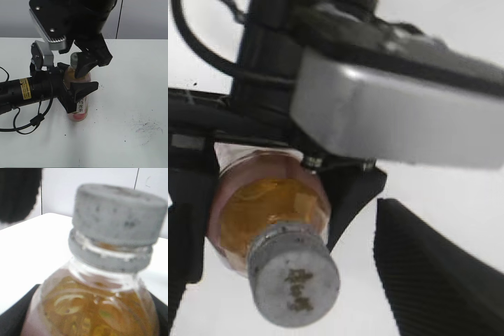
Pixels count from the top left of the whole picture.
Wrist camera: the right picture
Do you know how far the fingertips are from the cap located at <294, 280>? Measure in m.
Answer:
0.018 m
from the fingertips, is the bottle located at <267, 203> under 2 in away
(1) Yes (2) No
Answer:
1
